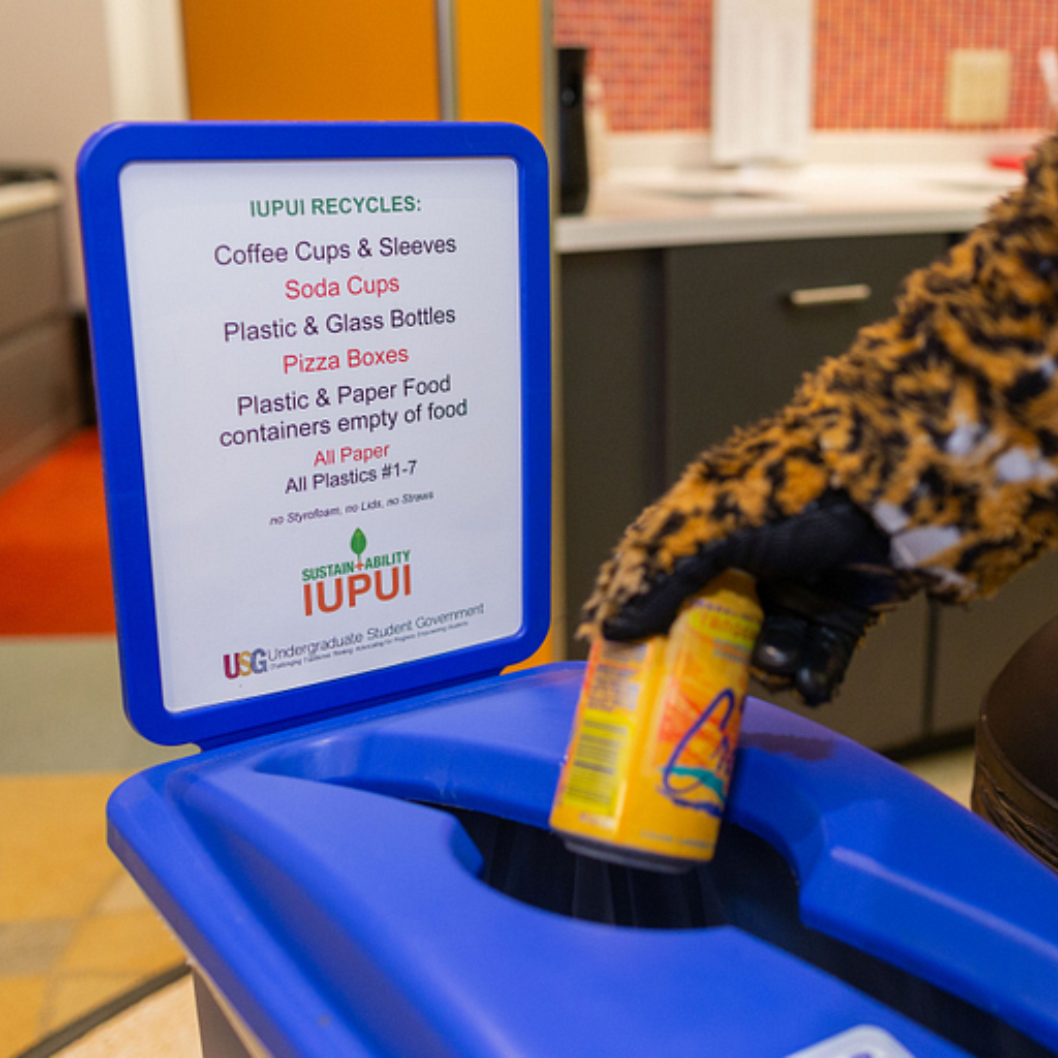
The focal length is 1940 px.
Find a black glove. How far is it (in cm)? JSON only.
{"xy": [792, 592], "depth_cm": 88.4}
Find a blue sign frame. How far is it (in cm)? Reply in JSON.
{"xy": [127, 401], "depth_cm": 87.6}
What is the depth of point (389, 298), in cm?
94.6
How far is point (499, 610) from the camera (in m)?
1.042
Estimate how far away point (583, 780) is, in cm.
84.3
